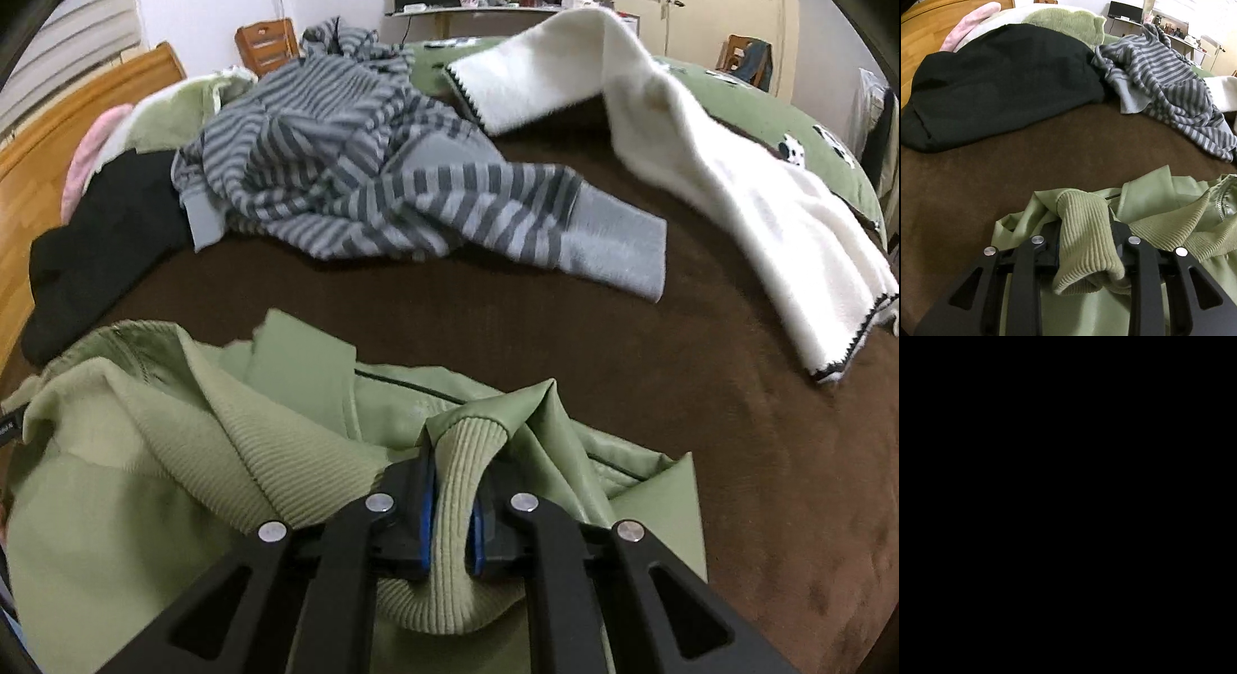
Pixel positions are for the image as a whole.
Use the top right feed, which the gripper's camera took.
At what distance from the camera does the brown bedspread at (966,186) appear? The brown bedspread at (966,186) sits about 17.6 centimeters away.
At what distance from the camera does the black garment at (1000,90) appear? The black garment at (1000,90) sits about 25.3 centimeters away.
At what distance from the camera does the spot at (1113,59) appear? The spot at (1113,59) sits about 28.2 centimeters away.
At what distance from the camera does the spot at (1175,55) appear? The spot at (1175,55) sits about 31.1 centimeters away.
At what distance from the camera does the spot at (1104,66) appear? The spot at (1104,66) sits about 27.7 centimeters away.
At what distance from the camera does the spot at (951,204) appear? The spot at (951,204) sits about 15.8 centimeters away.
